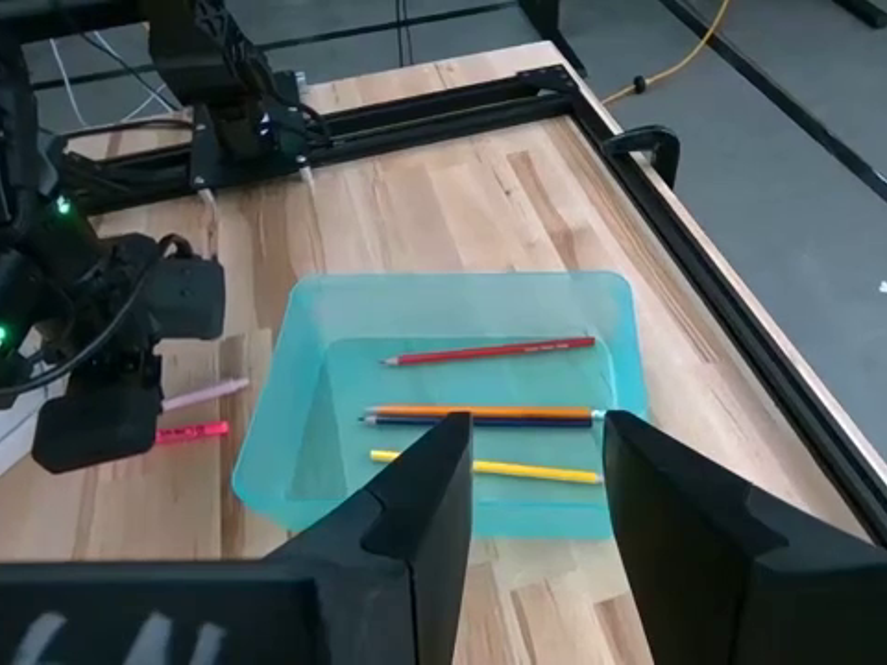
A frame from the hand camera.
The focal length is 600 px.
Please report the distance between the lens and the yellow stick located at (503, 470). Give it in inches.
Depth: 16.8 inches.
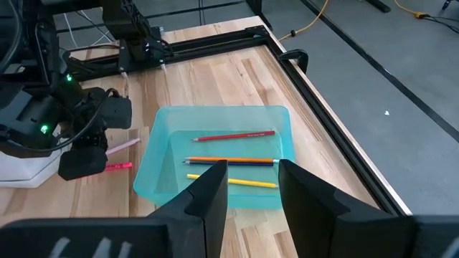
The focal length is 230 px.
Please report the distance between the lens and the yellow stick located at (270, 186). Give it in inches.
Depth: 16.4 inches.
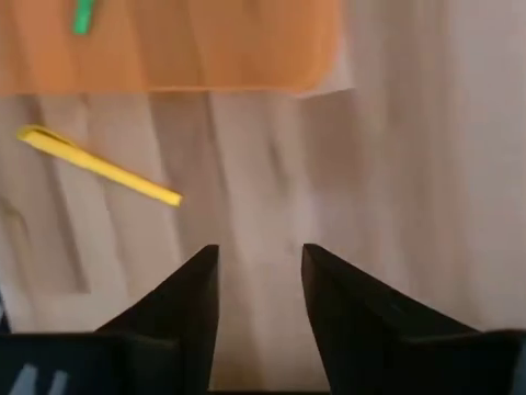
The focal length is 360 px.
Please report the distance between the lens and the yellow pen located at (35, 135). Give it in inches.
Depth: 10.5 inches.
